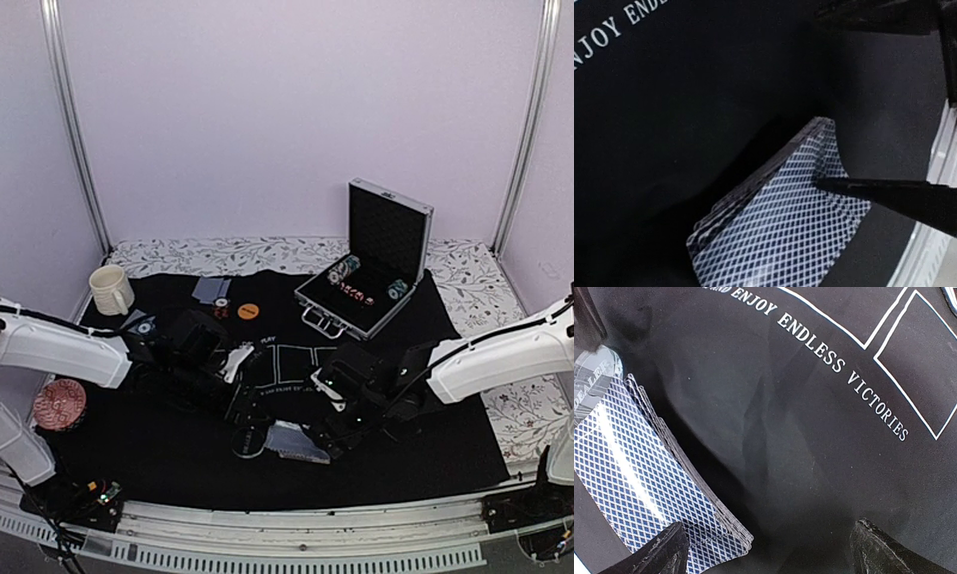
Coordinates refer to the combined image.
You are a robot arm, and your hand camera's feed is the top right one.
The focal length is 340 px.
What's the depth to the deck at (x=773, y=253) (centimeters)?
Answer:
14.3
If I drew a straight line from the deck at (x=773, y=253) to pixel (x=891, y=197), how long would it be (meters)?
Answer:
0.057
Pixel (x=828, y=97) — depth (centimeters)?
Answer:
19.9
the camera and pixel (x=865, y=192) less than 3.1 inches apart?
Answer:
Nope
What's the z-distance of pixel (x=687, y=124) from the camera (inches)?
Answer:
5.3
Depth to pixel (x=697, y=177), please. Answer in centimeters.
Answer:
13.8
